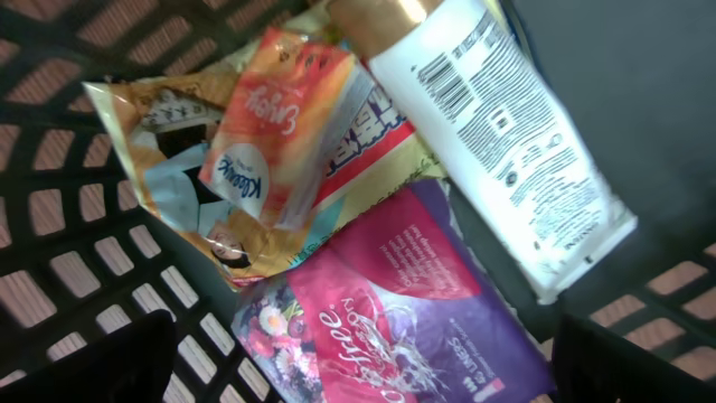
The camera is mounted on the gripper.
The orange-and-white packet located at column 304, row 85 — how wide is it in reality? Use m. -> around 0.051 m
The orange-and-white packet located at column 304, row 85: how long? Use m. -> around 0.074 m
At what distance from the camera does the orange-and-white packet located at column 304, row 85 appear? Use m. -> around 0.145 m
